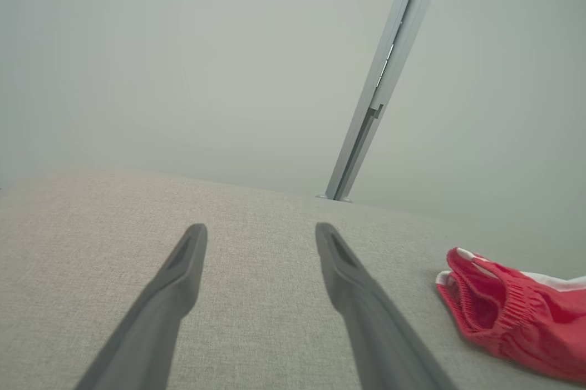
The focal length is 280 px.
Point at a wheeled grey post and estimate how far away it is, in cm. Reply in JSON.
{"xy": [398, 26], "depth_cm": 54.8}
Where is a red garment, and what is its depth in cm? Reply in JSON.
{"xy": [544, 320], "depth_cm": 19.3}
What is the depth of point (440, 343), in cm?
22.5
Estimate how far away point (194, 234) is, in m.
0.096
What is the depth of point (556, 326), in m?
0.191
